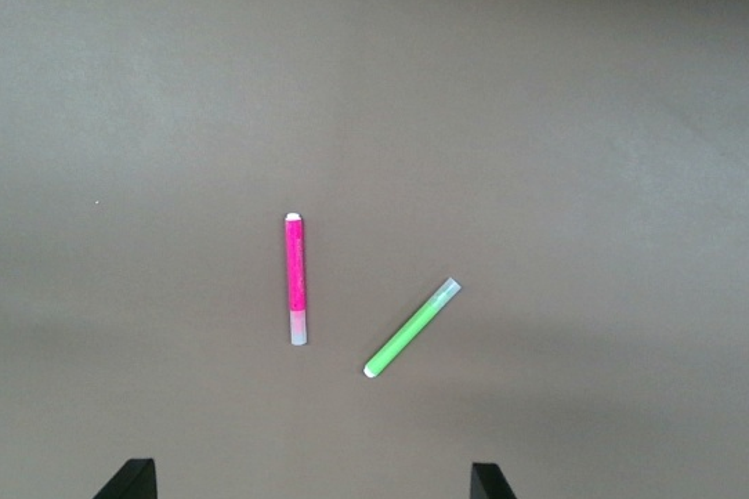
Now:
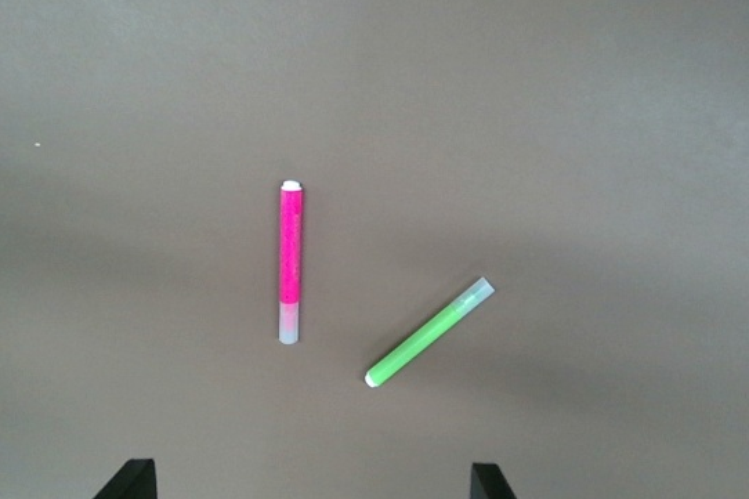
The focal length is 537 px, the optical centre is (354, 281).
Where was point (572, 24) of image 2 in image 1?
[492, 79]
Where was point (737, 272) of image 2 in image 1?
[654, 256]
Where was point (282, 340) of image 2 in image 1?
[293, 342]
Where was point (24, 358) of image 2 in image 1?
[83, 377]
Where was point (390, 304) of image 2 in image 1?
[378, 306]
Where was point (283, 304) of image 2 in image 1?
[293, 312]
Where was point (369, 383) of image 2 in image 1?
[368, 374]
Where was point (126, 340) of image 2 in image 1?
[167, 355]
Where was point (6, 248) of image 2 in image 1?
[70, 285]
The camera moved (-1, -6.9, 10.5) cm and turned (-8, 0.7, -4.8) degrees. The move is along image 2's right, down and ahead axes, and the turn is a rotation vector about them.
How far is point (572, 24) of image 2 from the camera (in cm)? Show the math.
Same point in image 1: (492, 79)
Lens distortion: small
Without the rotation = (492, 79) rotated by (8, -0.7, 4.8) degrees = (514, 2)
Shift in x = 514 − 572 = -58 px
Pixels from centre = 514 − 354 = 160 px
Depth = (focal length × move right − pixels from centre × move ahead) / shift = (537 × (-1) − 160 × 10.5) / (-58) = (-537 − 1680) / (-58) = -2217 / (-58) = 38.2 cm
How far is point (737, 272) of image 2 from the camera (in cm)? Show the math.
Same point in image 1: (654, 256)
Lens distortion: small
Without the rotation = (654, 256) rotated by (8, -0.7, 4.8) degrees = (653, 206)
Shift in x = 653 − 737 = -84 px
Pixels from centre = 653 − 354 = 299 px
Depth = (focal length × move right − pixels from centre × move ahead) / shift = (537 × (-1) − 299 × 10.5) / (-84) = (-537 − 3139.5) / (-84) = -3676.5 / (-84) = 43.8 cm
